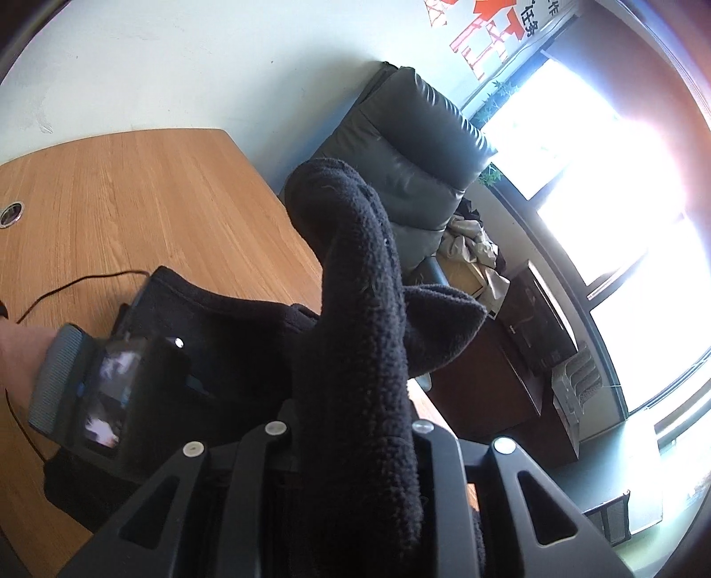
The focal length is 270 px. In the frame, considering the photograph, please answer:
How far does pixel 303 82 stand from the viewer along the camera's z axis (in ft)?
2.09

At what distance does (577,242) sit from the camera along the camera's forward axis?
1234mm

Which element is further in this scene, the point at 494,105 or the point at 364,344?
the point at 494,105

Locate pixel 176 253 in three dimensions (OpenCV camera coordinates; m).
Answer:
(-0.244, -0.072, 0.332)

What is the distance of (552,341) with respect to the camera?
3.850ft

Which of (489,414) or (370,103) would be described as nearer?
(370,103)

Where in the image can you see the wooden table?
(147, 195)

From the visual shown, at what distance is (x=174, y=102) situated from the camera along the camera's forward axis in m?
0.45

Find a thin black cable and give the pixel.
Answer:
(111,275)

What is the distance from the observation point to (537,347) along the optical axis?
123.0cm

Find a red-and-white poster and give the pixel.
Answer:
[484,31]

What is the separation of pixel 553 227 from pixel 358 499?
1869 millimetres

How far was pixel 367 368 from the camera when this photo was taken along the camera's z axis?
7.5cm

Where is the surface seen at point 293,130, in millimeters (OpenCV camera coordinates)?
(-189, -595, 796)

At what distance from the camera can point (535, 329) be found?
1215 millimetres

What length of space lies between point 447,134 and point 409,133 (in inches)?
5.74

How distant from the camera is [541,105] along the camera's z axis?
3.412 feet

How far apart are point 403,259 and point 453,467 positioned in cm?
112.1

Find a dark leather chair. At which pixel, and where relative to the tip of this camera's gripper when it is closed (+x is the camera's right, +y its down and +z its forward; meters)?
(417, 147), offset (0.249, -0.593, 0.714)

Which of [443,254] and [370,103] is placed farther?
[443,254]

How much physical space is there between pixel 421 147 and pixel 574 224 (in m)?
1.21
